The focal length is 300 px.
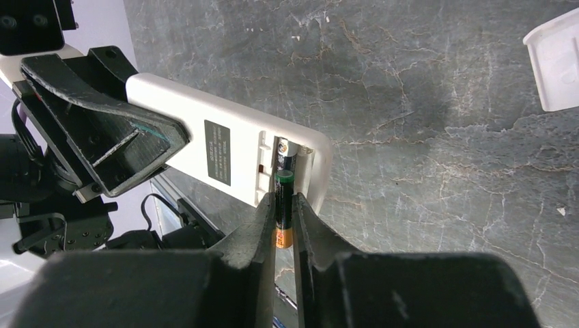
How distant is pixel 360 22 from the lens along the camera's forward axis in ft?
0.588

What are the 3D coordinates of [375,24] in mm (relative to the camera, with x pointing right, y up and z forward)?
(51, 83, 173)

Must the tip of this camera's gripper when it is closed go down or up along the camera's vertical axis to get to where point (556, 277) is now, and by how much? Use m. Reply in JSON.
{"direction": "down", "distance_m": 0.037}

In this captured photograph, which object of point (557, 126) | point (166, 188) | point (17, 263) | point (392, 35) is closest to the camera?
point (557, 126)

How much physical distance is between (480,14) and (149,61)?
1.635 ft

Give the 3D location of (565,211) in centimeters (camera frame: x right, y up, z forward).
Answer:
(12.3, -2.1, 13.0)

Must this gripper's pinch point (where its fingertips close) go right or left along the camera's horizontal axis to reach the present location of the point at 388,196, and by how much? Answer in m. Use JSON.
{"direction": "right", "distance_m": 0.070}

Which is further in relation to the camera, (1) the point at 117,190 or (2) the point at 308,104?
(2) the point at 308,104

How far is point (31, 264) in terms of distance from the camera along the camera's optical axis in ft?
0.922

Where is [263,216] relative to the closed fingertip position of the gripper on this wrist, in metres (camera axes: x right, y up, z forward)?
(-0.007, -0.002, -0.041)

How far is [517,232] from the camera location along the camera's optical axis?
147 mm

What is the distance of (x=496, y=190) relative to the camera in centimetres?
14.9

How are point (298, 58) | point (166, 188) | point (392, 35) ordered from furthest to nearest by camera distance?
point (166, 188), point (298, 58), point (392, 35)

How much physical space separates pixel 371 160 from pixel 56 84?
207 mm

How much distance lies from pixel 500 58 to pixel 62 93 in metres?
0.237

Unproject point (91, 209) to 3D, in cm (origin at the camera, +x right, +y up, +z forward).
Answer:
(-19.4, -4.4, 28.9)

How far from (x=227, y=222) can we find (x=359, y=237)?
25.1 centimetres

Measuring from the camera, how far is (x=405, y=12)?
0.158 metres

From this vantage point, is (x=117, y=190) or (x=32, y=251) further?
(x=32, y=251)

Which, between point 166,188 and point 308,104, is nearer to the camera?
point 308,104

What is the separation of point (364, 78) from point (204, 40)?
0.725 feet

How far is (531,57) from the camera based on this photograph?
122 millimetres

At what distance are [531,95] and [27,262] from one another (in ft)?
1.323

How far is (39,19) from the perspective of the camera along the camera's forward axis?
20.2 cm

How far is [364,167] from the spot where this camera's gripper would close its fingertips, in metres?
0.084

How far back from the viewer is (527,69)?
126mm

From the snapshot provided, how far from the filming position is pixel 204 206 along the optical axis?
0.493 m
